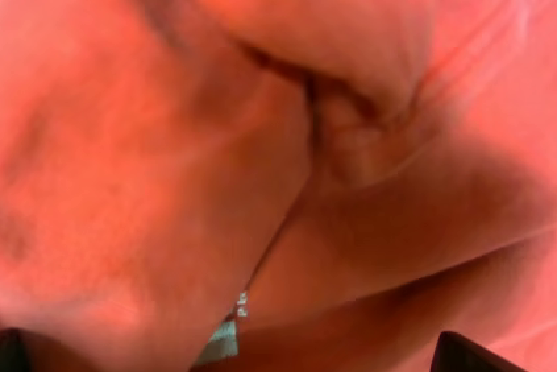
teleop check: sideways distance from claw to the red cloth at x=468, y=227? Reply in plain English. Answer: I need to move sideways to line up with the red cloth at x=468, y=227, and the move is 75 millimetres to the right.
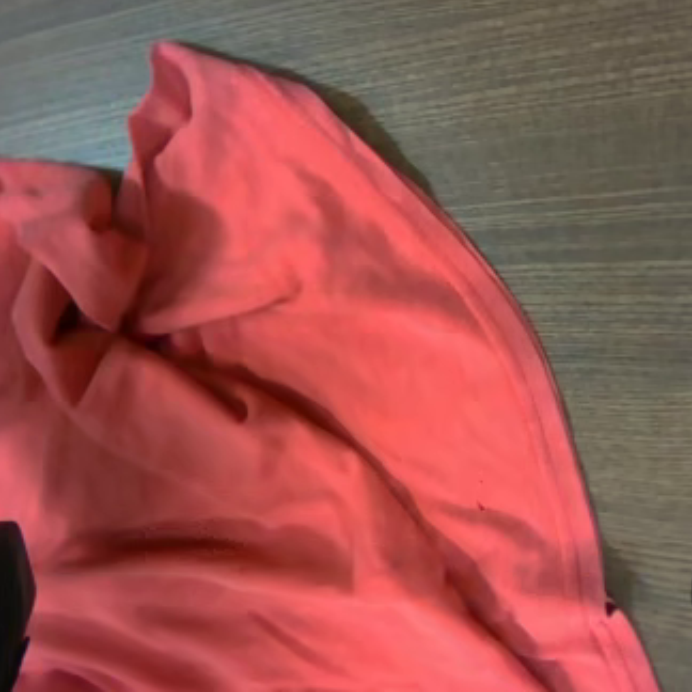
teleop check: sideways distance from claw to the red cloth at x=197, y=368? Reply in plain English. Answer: I need to move sideways to line up with the red cloth at x=197, y=368, and the move is 89 millimetres to the left.
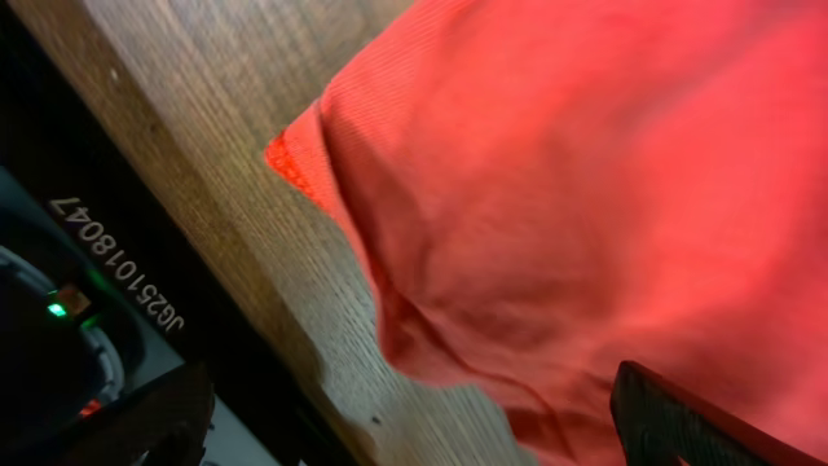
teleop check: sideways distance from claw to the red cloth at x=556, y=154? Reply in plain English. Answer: I need to move sideways to line up with the red cloth at x=556, y=154, and the move is 32 millimetres to the right.
